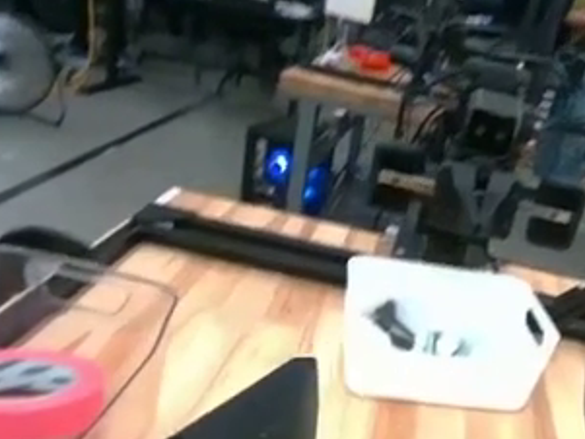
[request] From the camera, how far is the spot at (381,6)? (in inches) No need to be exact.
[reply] 82 in
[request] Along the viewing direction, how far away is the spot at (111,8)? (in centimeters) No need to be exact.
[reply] 396 cm
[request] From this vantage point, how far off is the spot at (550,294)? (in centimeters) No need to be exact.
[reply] 79 cm
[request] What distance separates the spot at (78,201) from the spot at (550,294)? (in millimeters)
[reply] 2389 mm
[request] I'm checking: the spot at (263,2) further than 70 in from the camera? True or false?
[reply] True
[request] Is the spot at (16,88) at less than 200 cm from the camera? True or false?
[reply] False
